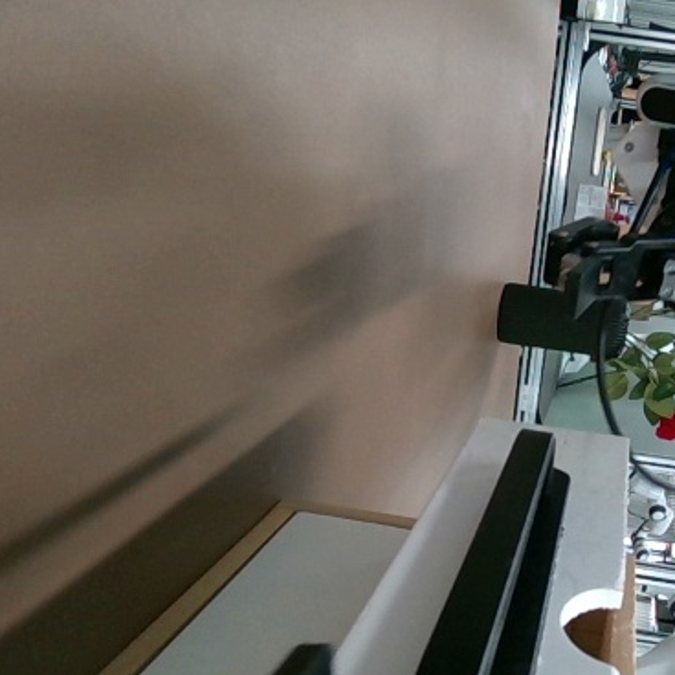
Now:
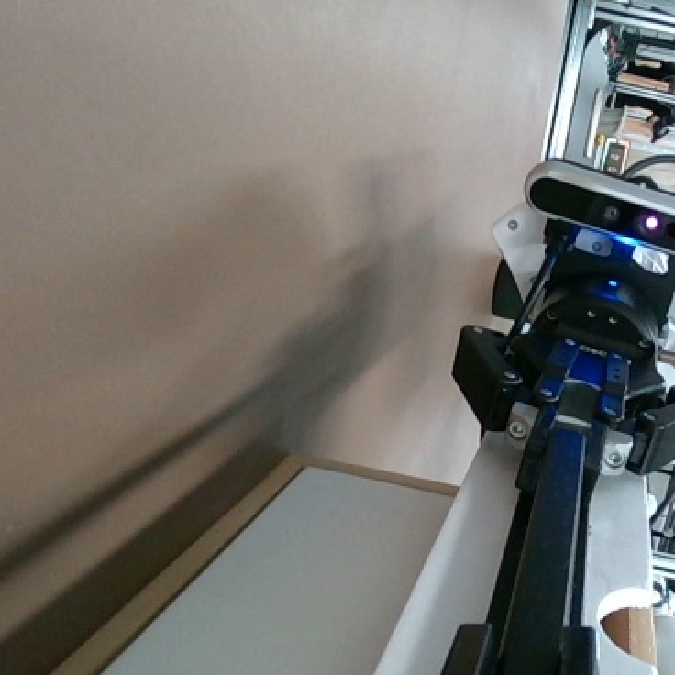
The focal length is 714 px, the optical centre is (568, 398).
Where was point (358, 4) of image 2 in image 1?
[322, 61]
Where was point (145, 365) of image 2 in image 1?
[117, 430]
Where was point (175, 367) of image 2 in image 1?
[149, 429]
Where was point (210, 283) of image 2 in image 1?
[181, 345]
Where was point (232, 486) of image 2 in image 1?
[220, 537]
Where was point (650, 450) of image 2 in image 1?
moved
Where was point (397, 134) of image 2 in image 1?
[376, 179]
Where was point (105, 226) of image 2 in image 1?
[64, 304]
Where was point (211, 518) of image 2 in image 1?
[200, 569]
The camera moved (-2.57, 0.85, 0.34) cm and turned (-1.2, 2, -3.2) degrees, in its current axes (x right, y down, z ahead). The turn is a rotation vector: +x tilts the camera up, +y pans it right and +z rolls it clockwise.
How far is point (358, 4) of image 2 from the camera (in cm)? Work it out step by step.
Same point in image 1: (322, 61)
Lens distortion: small
Corrected for the turn = (322, 61) rotated by (1.2, -2, 3.2) degrees = (311, 24)
Shift in x = 311 - 358 = -47 px
Pixels from centre = 311 - 568 = -257 px
Depth = (focal length · move right - pixels from centre · move ahead) / shift = (714 · (-2.57) - (-257) · 0.34) / (-47) = (-1834.98 - (-87.38)) / (-47) = -1747.6 / (-47) = 37.2 cm
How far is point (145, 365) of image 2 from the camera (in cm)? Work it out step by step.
Same point in image 1: (117, 430)
Lens distortion: small
Corrected for the turn = (117, 430) rotated by (1.2, -2, 3.2) degrees = (81, 389)
Shift in x = 81 - 145 = -64 px
Pixels from centre = 81 - 568 = -487 px
Depth = (focal length · move right - pixels from centre · move ahead) / shift = (714 · (-2.57) - (-487) · 0.34) / (-64) = (-1834.98 - (-165.58)) / (-64) = -1669.4 / (-64) = 26.1 cm
